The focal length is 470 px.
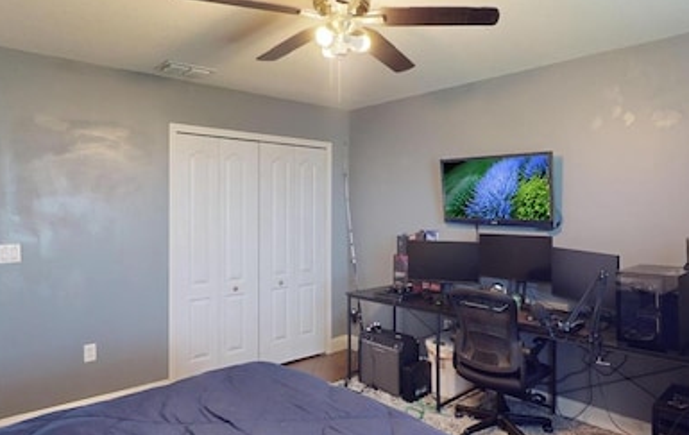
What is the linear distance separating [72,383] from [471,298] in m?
2.73

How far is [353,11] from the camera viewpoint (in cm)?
194

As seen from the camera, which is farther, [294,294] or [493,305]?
[294,294]

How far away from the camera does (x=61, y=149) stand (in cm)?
307

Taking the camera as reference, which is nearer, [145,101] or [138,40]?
[138,40]

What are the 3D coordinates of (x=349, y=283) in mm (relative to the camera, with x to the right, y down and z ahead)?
(30, 674, 4890)

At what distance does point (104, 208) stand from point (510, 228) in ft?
9.81

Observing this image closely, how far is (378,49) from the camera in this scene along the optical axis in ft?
7.35

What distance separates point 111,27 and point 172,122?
1.09 m

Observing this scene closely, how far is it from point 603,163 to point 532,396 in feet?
5.36

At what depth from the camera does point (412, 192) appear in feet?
14.1

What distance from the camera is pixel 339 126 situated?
15.7 feet

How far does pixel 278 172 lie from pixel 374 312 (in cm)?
166

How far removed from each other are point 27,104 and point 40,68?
255 mm

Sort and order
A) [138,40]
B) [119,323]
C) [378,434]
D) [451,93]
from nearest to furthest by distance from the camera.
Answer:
[378,434] < [138,40] < [119,323] < [451,93]

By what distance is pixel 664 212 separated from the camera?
3.00m

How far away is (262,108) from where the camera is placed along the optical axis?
13.7 ft

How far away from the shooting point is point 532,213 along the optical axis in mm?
3473

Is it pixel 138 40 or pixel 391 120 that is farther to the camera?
pixel 391 120

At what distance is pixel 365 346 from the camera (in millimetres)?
3859

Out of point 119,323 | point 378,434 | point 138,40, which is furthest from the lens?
point 119,323

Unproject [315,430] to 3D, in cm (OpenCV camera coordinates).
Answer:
(-11, 74, 167)

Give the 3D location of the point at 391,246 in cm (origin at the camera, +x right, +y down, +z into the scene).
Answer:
(41, 26, 450)
